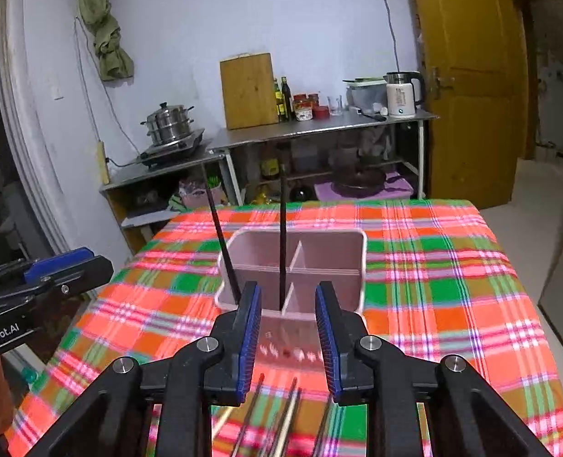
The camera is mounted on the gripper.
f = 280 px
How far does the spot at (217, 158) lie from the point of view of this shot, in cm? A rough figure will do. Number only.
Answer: 128
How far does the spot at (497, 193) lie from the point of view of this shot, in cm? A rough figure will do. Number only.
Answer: 160
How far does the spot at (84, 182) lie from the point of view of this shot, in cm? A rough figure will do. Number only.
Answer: 118
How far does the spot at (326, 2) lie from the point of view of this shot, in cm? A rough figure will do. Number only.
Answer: 128
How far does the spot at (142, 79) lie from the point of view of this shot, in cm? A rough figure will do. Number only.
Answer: 146
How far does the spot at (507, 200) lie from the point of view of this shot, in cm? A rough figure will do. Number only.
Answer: 164
